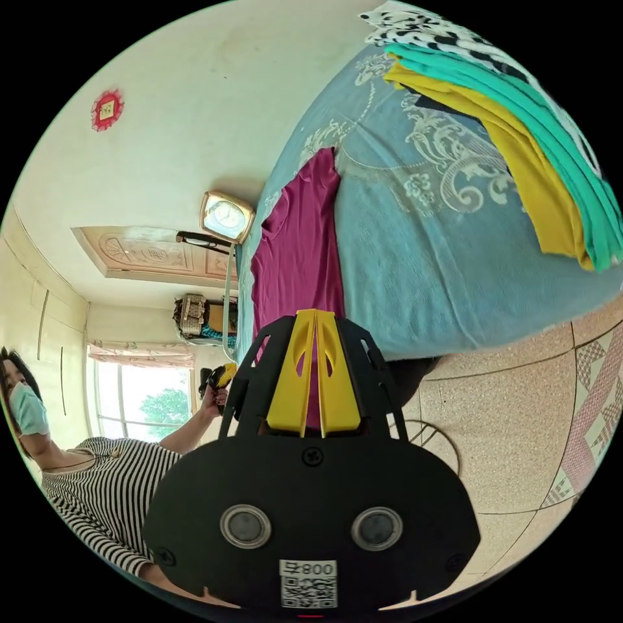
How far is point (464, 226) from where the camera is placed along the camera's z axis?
128 mm

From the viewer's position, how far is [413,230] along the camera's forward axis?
0.597ft

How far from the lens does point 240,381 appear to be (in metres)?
0.073

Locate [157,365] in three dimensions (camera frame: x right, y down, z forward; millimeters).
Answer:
(-2660, 816, 2356)

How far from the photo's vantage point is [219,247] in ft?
4.885

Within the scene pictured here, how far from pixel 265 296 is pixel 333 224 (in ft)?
1.424

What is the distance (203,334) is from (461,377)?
9.687 ft

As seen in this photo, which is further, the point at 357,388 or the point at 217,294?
the point at 217,294

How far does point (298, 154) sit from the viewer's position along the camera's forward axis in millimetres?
541

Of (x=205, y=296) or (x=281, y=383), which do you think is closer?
(x=281, y=383)

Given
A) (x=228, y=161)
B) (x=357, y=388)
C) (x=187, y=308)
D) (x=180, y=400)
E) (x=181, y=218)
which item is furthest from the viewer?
(x=180, y=400)

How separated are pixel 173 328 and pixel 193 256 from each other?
1.791 m

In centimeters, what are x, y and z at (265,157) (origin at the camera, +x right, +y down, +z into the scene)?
(-27.6, -89.6, 77.6)

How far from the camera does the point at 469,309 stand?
13.3 centimetres

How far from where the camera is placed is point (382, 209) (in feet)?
0.735

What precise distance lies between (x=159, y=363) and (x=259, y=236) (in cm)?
301.8

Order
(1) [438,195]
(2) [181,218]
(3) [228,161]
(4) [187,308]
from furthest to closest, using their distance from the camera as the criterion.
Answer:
(4) [187,308] → (2) [181,218] → (3) [228,161] → (1) [438,195]

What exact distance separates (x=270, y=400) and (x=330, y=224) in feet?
1.106

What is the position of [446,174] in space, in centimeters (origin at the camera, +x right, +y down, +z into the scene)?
(15.2, -16.3, 13.8)

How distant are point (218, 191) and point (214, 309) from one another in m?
1.995

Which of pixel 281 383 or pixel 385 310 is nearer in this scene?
pixel 281 383

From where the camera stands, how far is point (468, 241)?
127mm

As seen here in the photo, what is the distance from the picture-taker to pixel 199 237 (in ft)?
4.329
